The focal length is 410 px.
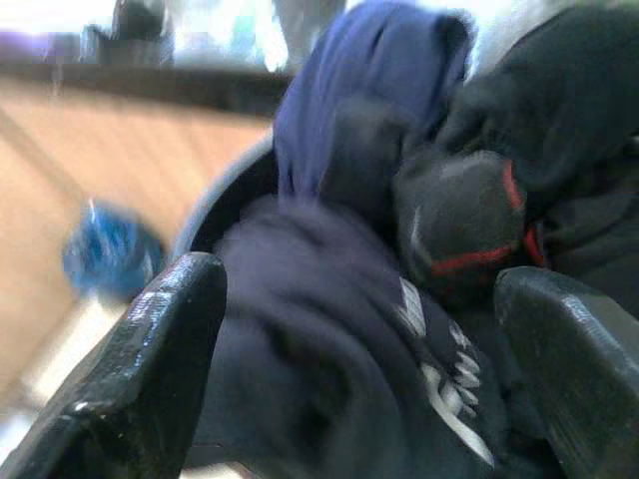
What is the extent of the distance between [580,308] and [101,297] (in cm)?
108.2

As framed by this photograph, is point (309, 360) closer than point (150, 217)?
Yes

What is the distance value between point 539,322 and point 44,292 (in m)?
1.160

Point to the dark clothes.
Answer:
[398,249]

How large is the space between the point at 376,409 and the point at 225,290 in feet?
0.167

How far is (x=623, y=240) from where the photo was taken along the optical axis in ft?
0.519

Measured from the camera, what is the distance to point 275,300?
11.9 centimetres

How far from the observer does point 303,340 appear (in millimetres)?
108

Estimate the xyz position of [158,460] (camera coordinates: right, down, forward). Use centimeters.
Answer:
(-2.7, 3.6, 6.4)

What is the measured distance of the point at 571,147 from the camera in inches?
6.27

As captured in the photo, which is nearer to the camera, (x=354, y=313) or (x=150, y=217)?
(x=354, y=313)

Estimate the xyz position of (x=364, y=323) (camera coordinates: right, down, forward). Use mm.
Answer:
(11, 24, 116)

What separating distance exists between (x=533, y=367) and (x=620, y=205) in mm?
111

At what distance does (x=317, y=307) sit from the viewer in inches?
4.58

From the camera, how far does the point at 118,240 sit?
3.045ft

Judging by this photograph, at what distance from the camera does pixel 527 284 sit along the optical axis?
8.9 cm

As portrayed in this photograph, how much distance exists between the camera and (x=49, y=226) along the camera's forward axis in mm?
937

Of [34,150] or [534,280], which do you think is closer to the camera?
[534,280]
